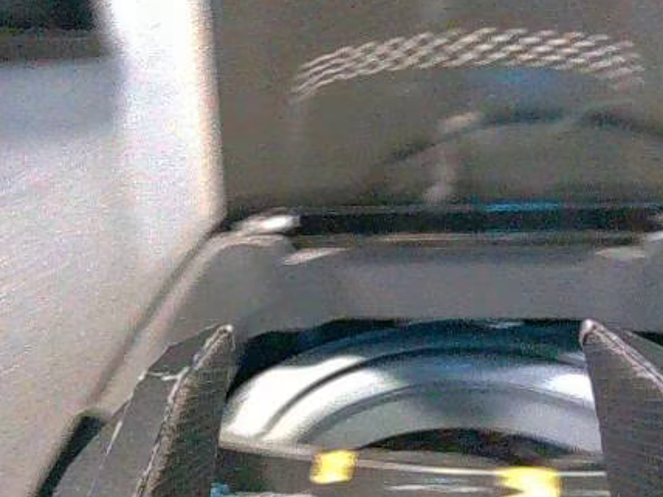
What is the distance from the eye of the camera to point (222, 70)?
0.567m

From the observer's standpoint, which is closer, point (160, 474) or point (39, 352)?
point (160, 474)

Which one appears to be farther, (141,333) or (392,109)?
(392,109)

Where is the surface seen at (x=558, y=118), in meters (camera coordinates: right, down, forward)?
(0.188, -0.108, 0.527)

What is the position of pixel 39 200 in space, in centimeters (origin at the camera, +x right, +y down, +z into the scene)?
(-25.7, -4.2, 55.5)

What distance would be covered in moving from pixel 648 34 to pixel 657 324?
228mm

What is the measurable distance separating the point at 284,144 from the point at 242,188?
6.1 cm

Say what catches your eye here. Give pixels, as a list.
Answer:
- drum (446, 394)

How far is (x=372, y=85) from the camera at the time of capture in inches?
21.51

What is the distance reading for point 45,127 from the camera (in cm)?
56.1

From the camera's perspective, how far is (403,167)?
56.7 centimetres

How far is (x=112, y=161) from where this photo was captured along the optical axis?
2.201 feet

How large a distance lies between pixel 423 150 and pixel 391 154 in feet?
0.094

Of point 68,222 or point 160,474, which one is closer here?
point 160,474

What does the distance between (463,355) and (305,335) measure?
5.91 inches

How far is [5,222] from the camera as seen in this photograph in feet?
1.676

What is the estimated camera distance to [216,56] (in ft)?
1.851

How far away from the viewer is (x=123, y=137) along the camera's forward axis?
0.695 m
